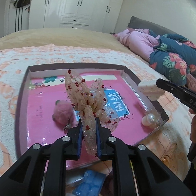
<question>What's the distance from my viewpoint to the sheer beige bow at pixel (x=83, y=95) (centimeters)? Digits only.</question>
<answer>11.5</answer>
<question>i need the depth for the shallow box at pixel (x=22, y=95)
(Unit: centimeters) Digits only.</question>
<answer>13.5</answer>
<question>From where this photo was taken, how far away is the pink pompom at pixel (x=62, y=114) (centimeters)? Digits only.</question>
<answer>13.7</answer>
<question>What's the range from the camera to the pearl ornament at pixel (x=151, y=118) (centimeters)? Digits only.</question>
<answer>18.1</answer>
